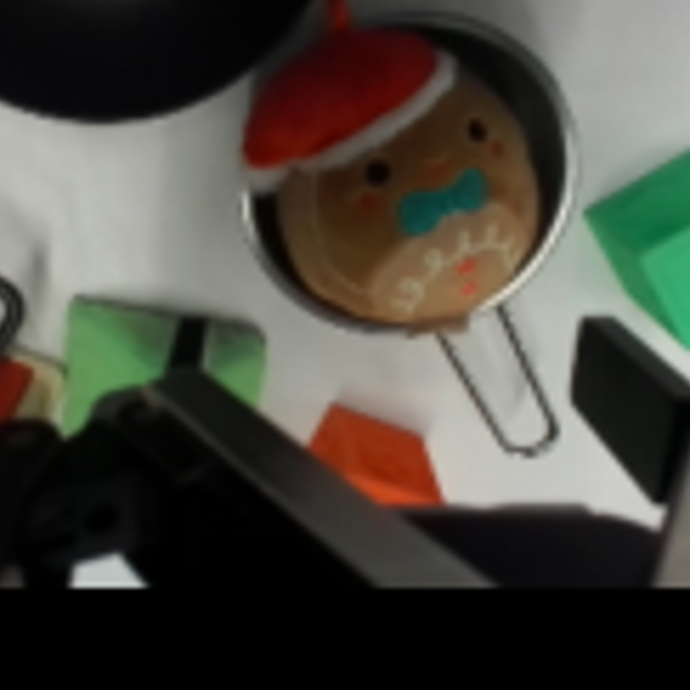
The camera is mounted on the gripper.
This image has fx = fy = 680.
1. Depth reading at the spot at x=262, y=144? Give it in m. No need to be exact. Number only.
0.24
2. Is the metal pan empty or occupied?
The metal pan is occupied.
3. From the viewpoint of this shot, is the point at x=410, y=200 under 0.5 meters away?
Yep
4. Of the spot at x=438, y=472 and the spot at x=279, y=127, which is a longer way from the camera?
spot at x=438, y=472
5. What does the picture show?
A robot gripper's view of a white surface with a gingerbread-style plush toy in a metal pan, surrounded by green and orange objects.
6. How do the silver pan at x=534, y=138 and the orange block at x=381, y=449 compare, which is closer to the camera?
silver pan
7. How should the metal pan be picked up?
By its wire handle.
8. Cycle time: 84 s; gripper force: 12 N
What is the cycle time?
84 s
